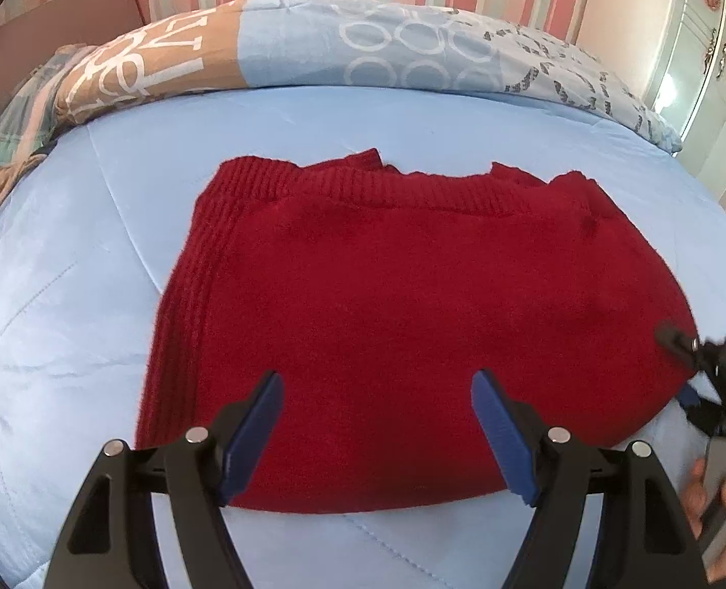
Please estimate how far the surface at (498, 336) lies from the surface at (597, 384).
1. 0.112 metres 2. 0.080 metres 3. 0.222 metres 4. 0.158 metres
2. 0.080 metres

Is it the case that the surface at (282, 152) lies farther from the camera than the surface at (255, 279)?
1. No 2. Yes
2. Yes

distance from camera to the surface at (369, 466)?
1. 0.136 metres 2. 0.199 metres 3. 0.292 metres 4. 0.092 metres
1. 0.136 metres

